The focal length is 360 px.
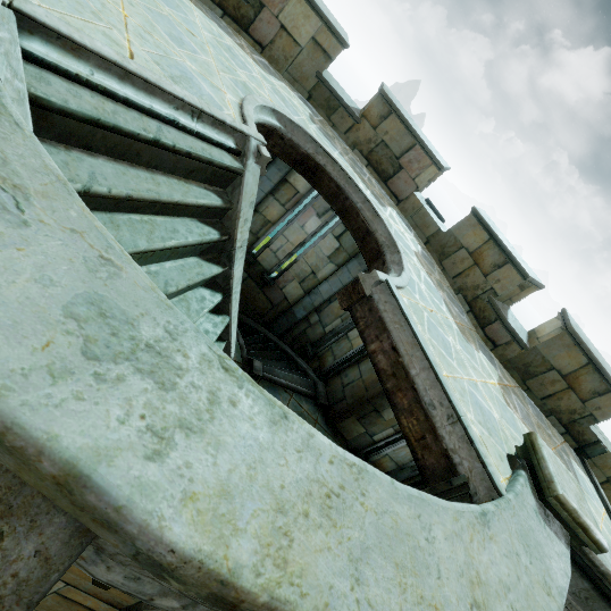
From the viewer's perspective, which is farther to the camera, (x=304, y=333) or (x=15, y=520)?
(x=304, y=333)

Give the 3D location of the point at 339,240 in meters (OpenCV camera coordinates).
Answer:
(0.97, -1.86, 10.32)

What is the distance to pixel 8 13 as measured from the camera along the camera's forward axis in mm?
2208

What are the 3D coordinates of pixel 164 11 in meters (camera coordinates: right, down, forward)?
(-1.76, -3.67, 4.56)

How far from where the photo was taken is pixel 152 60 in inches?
136

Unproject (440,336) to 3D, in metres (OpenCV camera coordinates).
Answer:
(1.98, 0.46, 5.29)

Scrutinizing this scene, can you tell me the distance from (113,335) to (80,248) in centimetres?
42

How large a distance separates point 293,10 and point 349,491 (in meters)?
8.67

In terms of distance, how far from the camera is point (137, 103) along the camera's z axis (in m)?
2.98

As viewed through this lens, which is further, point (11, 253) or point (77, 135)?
point (77, 135)

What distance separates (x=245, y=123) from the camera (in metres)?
4.26

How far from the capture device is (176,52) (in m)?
4.05

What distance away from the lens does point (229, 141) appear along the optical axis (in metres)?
3.87

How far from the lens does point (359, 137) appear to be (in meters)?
9.12

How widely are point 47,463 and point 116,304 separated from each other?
630 millimetres

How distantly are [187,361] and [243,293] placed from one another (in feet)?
34.7

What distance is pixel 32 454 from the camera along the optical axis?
104 cm

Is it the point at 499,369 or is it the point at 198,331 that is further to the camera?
the point at 499,369

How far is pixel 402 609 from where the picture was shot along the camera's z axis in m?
1.66

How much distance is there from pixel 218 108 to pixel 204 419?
3.70 meters

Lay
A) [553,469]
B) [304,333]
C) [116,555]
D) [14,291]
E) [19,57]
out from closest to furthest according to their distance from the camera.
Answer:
[14,291] → [116,555] → [19,57] → [553,469] → [304,333]

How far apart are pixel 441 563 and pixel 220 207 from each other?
352 cm

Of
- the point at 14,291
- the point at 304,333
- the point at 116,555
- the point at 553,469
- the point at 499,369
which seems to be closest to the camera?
the point at 14,291
